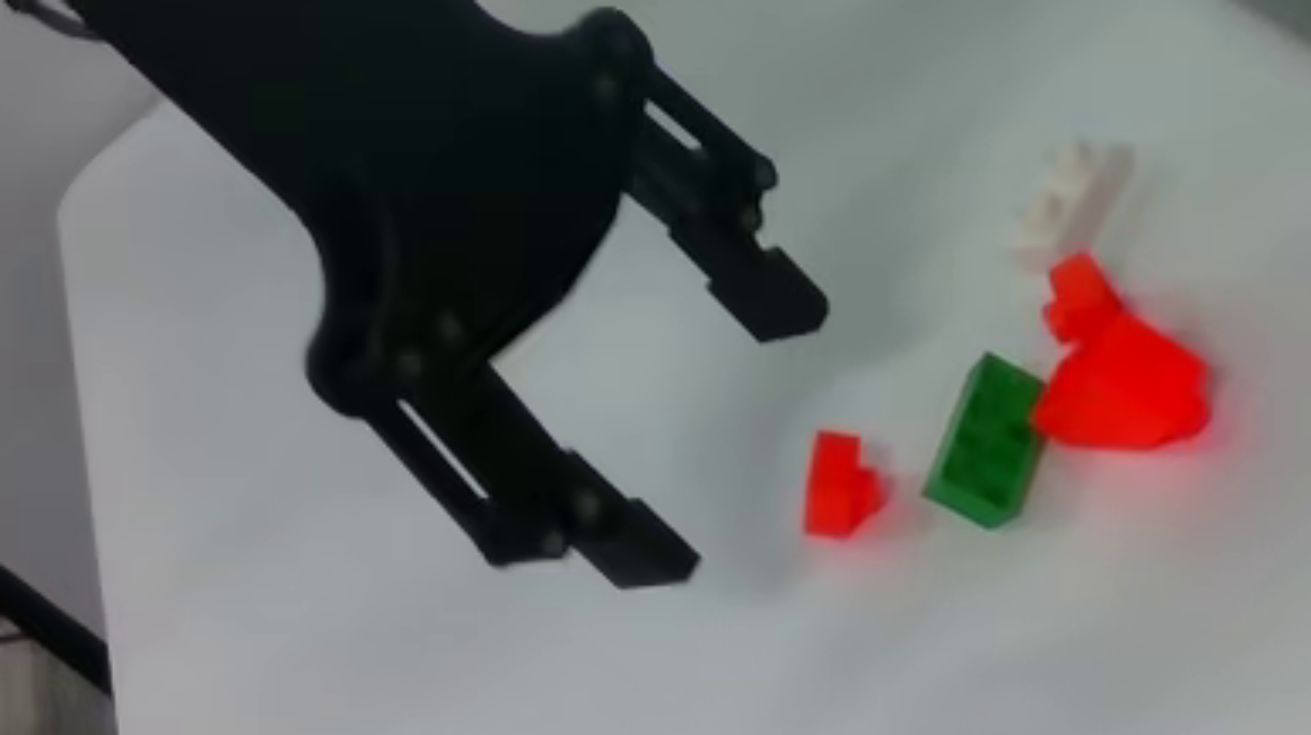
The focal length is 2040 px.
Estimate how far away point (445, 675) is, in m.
0.465
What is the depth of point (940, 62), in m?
0.522
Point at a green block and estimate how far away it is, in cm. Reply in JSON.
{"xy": [987, 462], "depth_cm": 39.8}
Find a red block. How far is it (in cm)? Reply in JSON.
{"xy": [841, 496], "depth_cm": 41.3}
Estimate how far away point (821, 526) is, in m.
0.415
